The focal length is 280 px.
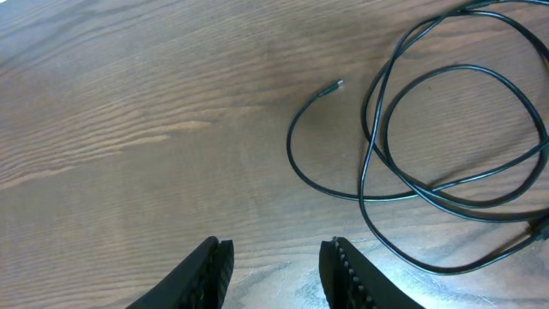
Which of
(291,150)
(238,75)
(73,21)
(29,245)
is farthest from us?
(73,21)

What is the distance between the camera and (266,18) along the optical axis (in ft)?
1.199

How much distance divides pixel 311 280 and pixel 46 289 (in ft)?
1.182

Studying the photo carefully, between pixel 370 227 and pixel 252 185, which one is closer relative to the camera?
pixel 370 227

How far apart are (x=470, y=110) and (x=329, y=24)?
0.186m

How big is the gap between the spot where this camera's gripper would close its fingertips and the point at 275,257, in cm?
22.7

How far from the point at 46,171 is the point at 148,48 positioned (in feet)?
0.780

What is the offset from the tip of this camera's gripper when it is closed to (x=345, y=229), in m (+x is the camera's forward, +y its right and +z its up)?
(0.200, 0.074, -0.046)

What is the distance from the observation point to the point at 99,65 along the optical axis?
42.3 centimetres

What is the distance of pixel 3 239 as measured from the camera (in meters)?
0.406

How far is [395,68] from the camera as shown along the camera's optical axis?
0.312 metres

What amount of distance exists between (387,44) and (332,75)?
0.232 feet

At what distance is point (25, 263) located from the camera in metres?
0.389

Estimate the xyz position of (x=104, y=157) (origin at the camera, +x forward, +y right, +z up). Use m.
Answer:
(0.389, -0.242, -0.004)

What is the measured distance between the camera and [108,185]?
37.8 centimetres

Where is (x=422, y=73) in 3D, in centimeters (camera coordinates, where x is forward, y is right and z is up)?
(30.4, 16.1, 9.0)

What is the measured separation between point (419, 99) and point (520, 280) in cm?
19.3

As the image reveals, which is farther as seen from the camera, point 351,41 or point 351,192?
point 351,41

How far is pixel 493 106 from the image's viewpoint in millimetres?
282

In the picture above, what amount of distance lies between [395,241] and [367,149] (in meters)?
0.099

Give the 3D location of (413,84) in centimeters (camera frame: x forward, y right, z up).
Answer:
(30.4, 15.1, 7.7)

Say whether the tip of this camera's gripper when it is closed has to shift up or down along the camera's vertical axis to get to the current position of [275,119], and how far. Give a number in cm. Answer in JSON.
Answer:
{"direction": "up", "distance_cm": 7.6}

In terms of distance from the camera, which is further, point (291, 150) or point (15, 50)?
point (15, 50)

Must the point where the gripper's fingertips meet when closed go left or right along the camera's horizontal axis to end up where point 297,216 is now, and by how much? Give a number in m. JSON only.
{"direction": "right", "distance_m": 0.024}

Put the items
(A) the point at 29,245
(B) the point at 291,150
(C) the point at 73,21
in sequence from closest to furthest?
(B) the point at 291,150, (A) the point at 29,245, (C) the point at 73,21

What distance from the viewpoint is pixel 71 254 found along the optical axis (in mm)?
373

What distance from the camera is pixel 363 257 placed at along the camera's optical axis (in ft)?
0.260
